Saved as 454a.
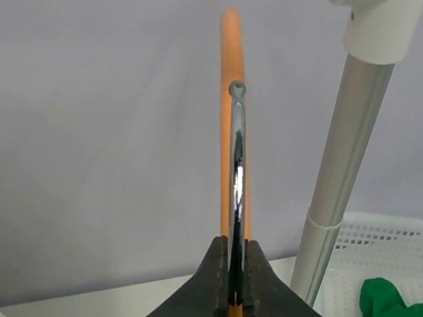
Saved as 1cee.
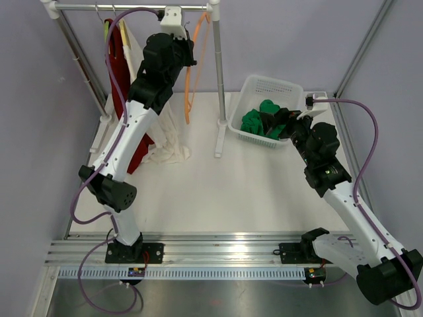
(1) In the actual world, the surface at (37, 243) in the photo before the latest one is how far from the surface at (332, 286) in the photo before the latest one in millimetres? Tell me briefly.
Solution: Best guess: 426 mm.
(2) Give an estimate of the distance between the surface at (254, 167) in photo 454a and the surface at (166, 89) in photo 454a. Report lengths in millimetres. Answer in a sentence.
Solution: I get 159 mm.
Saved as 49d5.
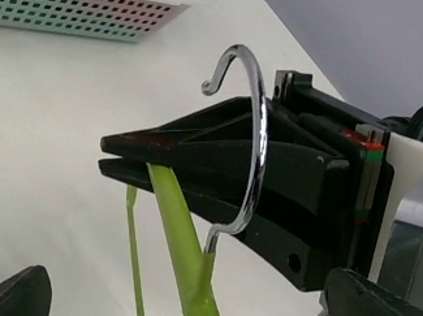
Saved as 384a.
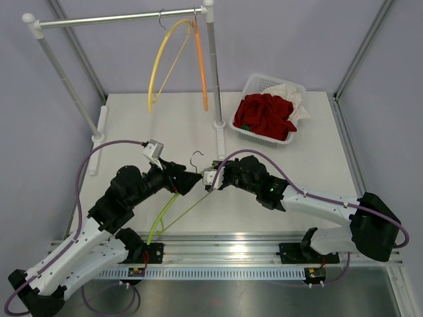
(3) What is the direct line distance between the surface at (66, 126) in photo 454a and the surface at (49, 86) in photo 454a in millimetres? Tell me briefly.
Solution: ~47 mm
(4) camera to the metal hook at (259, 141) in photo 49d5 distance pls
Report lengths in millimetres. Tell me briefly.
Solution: Close to 203 mm.
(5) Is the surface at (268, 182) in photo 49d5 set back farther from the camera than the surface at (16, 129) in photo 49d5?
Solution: No.
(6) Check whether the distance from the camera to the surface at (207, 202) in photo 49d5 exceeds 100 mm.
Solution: Yes.
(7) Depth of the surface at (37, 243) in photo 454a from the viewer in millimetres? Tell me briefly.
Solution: Depth: 549 mm.
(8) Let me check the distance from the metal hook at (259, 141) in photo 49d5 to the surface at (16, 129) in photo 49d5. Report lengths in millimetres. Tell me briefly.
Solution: Around 307 mm.
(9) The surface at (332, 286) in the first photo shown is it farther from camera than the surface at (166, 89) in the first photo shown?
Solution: Yes.
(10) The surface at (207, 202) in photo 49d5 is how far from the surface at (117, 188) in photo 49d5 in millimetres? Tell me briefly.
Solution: Looks like 256 mm.
